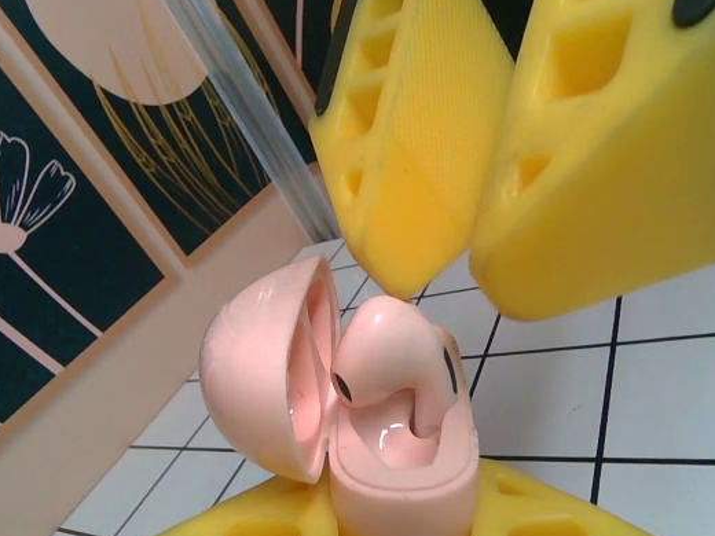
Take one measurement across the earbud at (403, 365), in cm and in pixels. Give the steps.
Real size ≈ 1.9 cm
Endpoints: (343, 338), (457, 389)
Size in the image = sqrt((457 - 343)^2 + (389 - 338)^2) = 125 px
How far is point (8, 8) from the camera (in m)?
0.56
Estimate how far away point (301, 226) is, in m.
0.88
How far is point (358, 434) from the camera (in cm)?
7.4
